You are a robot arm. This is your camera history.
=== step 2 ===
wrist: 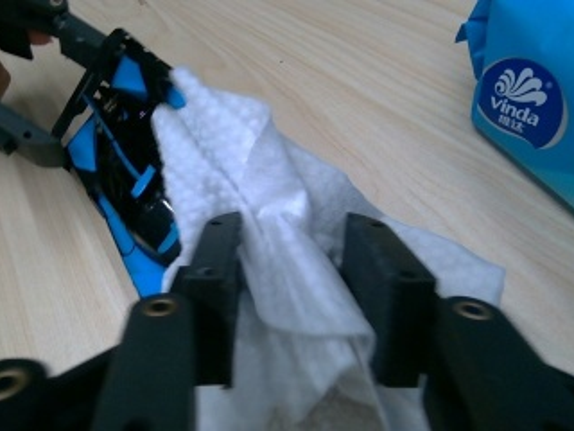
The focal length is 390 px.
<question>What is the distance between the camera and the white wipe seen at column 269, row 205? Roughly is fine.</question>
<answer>0.10m.</answer>
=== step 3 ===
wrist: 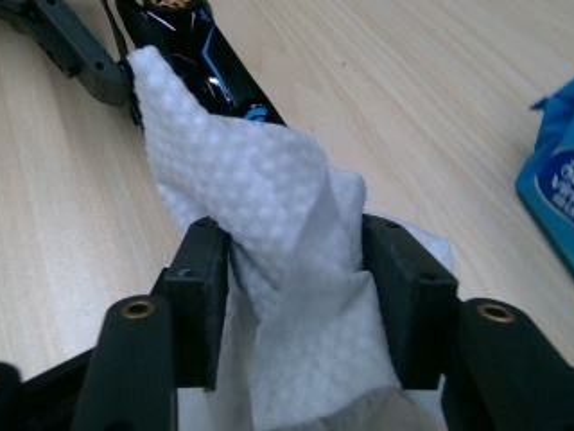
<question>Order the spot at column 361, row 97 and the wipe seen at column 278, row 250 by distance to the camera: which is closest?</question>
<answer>The wipe seen at column 278, row 250.</answer>
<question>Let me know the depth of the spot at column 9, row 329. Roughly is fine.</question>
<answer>0.13m.</answer>
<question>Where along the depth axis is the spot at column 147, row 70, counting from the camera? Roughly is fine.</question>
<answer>0.08m.</answer>
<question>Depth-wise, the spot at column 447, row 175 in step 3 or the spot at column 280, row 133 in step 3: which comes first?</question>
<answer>The spot at column 280, row 133 in step 3.</answer>
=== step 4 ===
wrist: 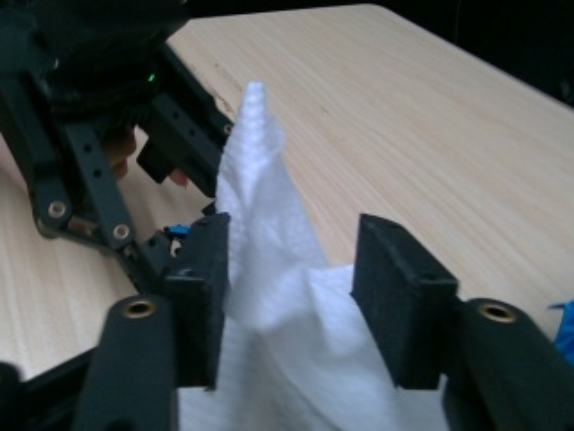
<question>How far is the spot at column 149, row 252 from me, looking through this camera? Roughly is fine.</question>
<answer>0.14m.</answer>
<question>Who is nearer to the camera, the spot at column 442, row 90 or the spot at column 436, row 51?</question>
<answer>The spot at column 442, row 90.</answer>
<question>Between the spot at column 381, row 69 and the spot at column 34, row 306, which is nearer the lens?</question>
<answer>The spot at column 34, row 306.</answer>
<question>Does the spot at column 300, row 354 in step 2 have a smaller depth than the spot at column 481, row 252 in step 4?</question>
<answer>Yes.</answer>
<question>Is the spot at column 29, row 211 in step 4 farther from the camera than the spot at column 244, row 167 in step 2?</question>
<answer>Yes.</answer>
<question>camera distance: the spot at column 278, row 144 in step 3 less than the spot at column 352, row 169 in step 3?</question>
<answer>Yes.</answer>
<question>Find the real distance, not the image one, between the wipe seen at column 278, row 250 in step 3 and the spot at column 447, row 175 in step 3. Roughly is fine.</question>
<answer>0.13m.</answer>
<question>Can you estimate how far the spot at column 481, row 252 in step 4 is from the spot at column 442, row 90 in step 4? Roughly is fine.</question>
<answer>0.22m.</answer>
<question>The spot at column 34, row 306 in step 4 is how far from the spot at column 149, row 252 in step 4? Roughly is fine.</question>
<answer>0.09m.</answer>
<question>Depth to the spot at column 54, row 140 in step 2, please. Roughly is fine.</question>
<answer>0.15m.</answer>
